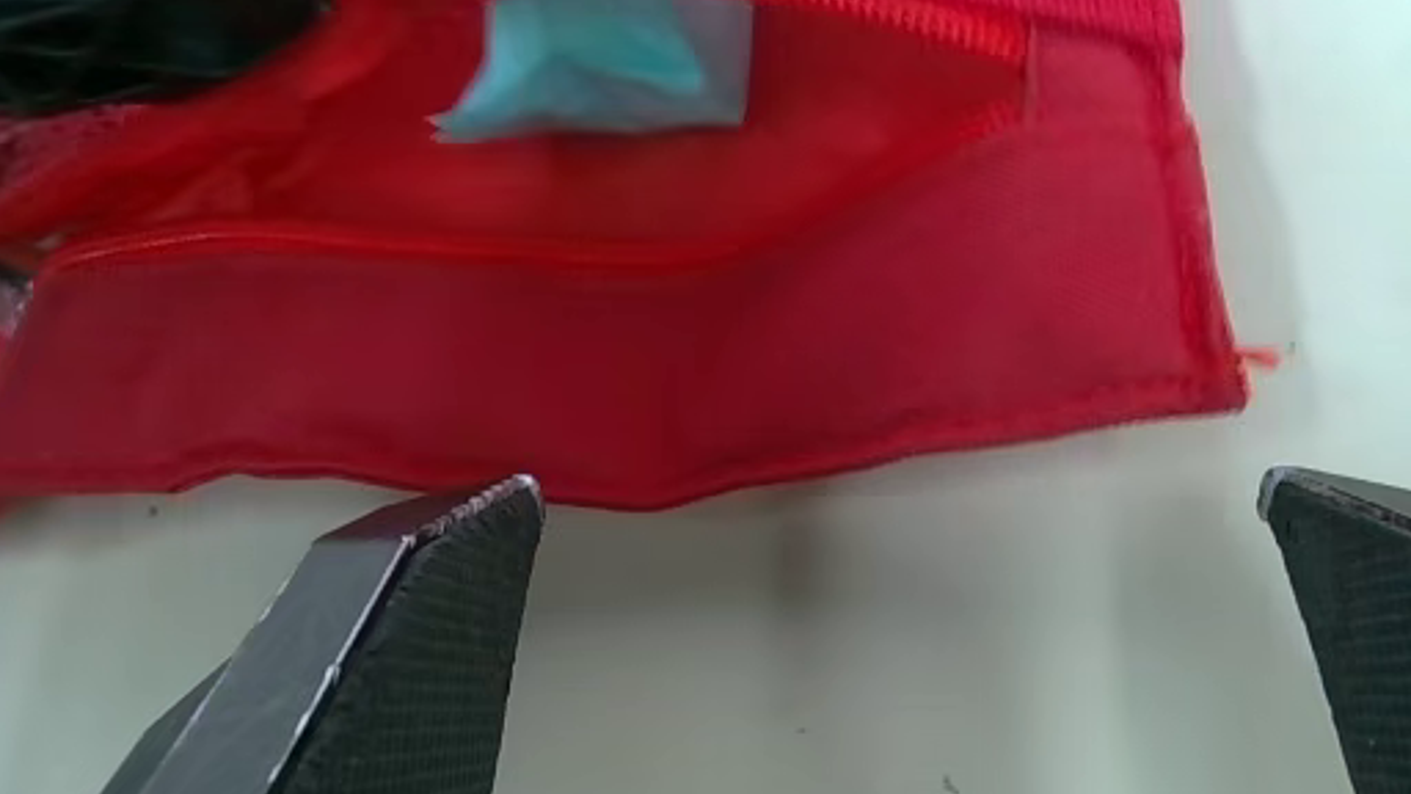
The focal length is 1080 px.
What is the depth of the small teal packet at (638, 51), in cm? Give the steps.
True size: about 3.5 cm
Endpoints: (485, 59), (750, 46)
Size in the image = sqrt((750 - 485)^2 + (59 - 46)^2) = 265 px
Depth = focal length * true size / size in the image = 1080 * 3.5 / 265 = 14.3 cm
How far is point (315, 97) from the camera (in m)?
0.145
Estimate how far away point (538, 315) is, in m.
0.140
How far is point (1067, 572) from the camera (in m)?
0.119
